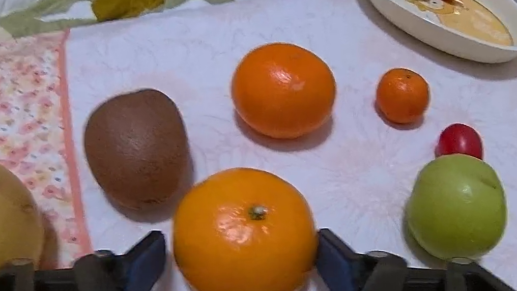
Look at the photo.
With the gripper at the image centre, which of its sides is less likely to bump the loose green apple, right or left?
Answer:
left
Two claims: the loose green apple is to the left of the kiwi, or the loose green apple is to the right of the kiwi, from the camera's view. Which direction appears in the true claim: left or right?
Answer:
right
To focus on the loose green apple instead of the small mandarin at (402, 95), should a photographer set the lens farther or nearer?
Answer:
nearer
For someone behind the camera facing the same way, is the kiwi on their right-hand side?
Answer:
no
